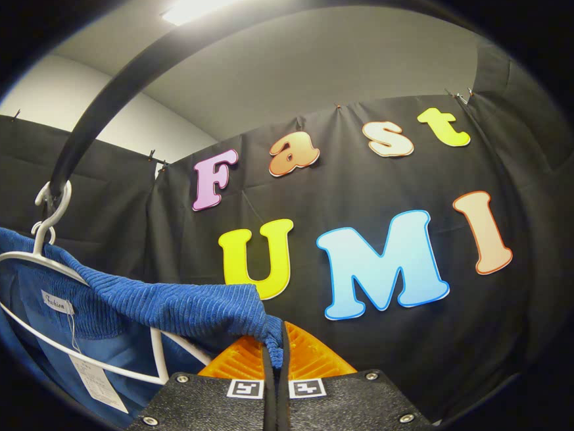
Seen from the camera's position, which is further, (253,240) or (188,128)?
(188,128)

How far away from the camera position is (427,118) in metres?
0.63

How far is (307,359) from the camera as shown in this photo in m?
0.08

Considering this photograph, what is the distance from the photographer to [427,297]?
423mm

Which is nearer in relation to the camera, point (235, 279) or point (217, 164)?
point (235, 279)

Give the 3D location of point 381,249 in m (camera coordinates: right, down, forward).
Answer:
(0.263, 0.103, 0.540)

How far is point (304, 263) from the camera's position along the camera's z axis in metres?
0.62

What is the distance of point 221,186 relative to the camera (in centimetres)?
93.5

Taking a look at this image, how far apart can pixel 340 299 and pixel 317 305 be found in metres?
0.07

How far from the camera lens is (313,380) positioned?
60 millimetres

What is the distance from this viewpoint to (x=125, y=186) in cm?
99.0

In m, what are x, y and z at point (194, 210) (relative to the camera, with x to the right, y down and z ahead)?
(-0.445, -0.029, 0.954)

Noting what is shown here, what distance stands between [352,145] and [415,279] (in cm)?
56.1

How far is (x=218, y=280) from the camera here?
0.74 metres

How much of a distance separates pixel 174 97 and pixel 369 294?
258.5 centimetres

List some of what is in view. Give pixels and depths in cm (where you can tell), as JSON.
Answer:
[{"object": "ribbed blue garment", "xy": [169, 308], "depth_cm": 10.3}, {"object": "rail", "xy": [117, 83]}, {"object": "hanger", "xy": [50, 274]}]

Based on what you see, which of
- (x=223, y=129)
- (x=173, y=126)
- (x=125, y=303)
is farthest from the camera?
(x=223, y=129)

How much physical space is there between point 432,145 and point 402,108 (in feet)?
0.89
